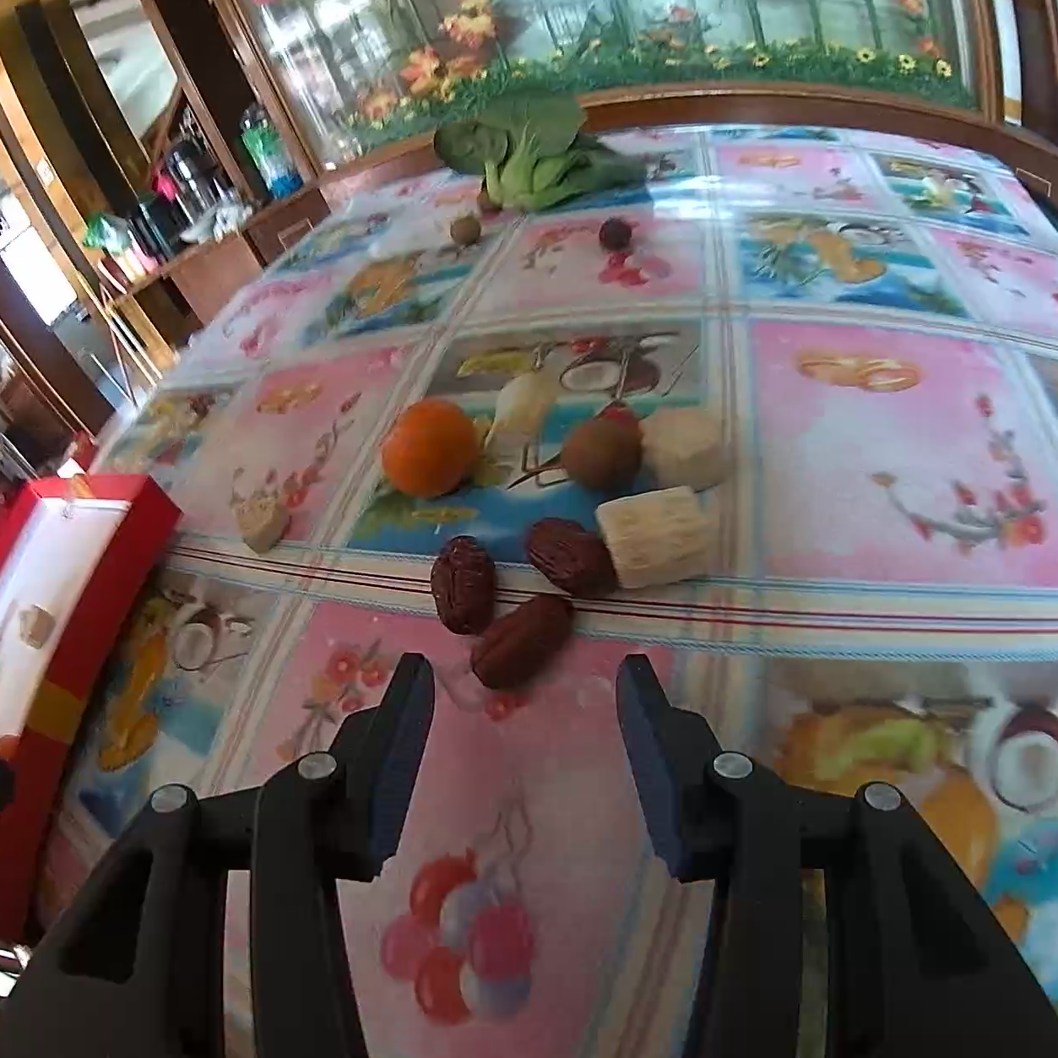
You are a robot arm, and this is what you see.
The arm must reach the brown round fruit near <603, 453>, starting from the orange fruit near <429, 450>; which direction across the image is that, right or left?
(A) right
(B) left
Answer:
A
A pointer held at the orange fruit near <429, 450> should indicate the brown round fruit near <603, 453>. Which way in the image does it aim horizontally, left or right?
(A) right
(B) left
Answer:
A
